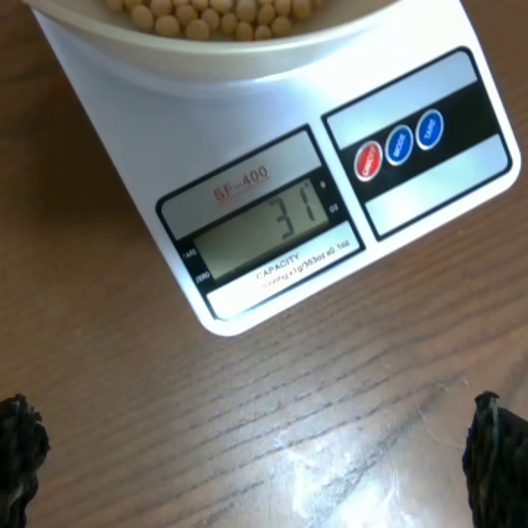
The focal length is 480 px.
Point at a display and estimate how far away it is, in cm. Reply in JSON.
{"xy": [276, 225], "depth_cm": 19.1}
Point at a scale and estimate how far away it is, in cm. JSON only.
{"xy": [292, 170], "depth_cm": 18.9}
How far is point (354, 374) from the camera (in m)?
0.212
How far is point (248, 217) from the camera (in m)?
0.189
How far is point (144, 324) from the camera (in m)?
0.204
